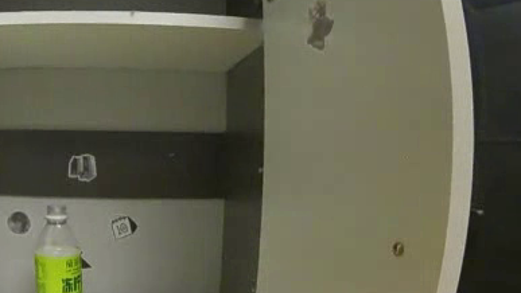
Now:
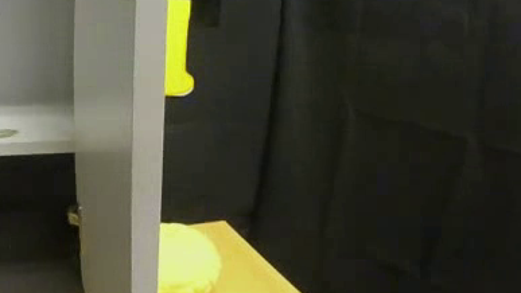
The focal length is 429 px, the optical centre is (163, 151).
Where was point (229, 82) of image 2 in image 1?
hidden
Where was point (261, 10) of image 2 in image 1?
hidden
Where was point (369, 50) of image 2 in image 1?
[484, 216]
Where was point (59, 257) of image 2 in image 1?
out of view
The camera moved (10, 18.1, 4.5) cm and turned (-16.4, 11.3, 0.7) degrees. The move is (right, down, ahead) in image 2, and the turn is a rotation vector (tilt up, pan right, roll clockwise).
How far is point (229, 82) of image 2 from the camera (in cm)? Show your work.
Match in image 1: hidden, so can't triangulate
Depth ≈ 110.7 cm
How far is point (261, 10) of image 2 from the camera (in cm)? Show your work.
Match in image 1: hidden, so can't triangulate
Depth ≈ 108.5 cm
